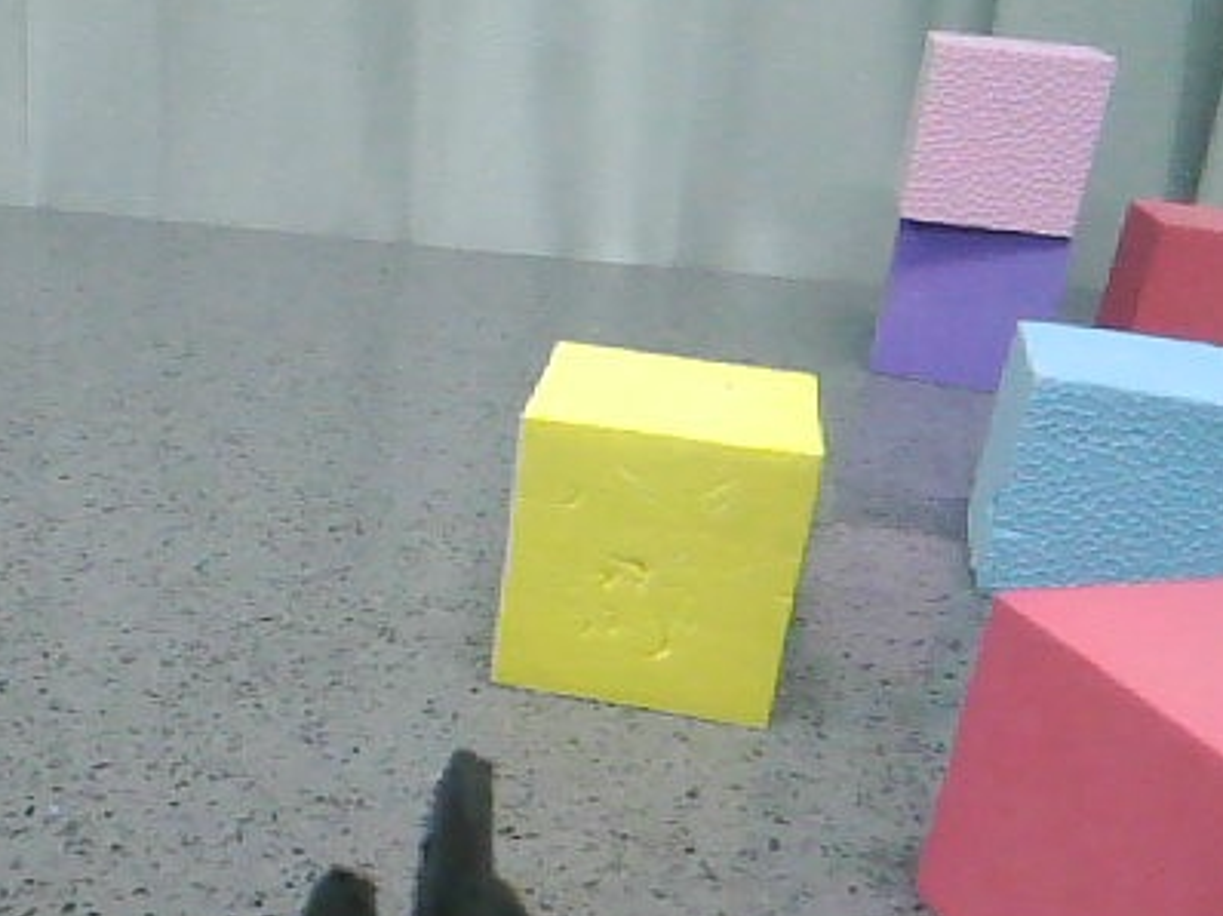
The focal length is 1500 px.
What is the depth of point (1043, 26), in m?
0.671
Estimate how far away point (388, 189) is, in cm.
72.8
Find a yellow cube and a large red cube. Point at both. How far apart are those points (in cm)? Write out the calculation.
Yellow cube: at (659, 527), depth ≈ 30.5 cm
Large red cube: at (1193, 843), depth ≈ 20.7 cm
Gap across the image ≈ 7.7 cm
Depth gap = 30.5 - 20.7 = 9.8 cm
Straight-line distance = √(gap across the image² + depth gap²) = √(7.7² + 9.8²) = 12.5 cm
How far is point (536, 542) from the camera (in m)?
0.312
